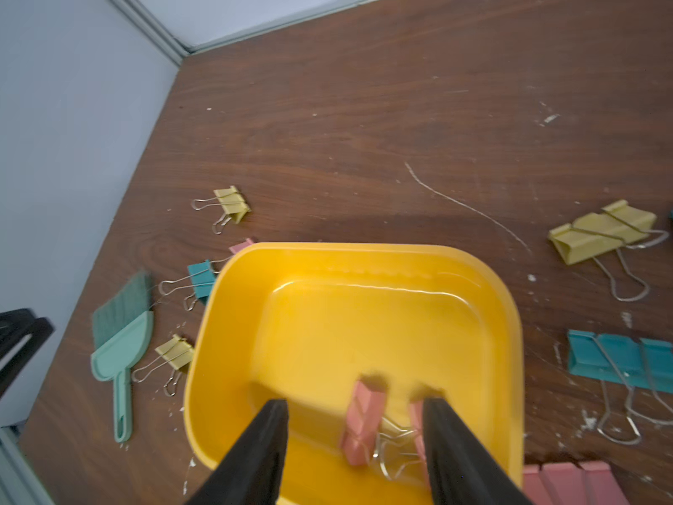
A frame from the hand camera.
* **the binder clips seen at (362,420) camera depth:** 22.0 centimetres
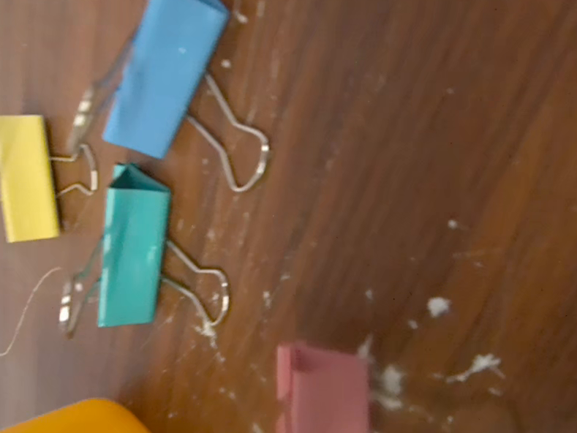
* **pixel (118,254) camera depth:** 17.3 centimetres
